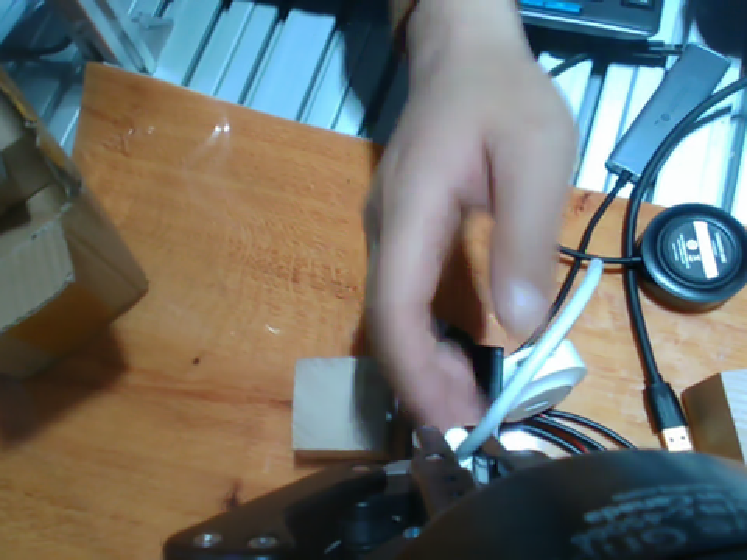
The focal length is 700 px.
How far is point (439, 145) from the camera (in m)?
0.28
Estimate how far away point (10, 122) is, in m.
0.44
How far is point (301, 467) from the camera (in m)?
0.40
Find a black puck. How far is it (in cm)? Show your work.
Pixel: (694, 246)
Edges: (697, 204), (697, 310)
Apparent size = 310 - 204 = 106 px
True size ≈ 6.2 cm
Depth = focal length * true size / apparent size = 700 * 6.2 / 106 = 40.9 cm
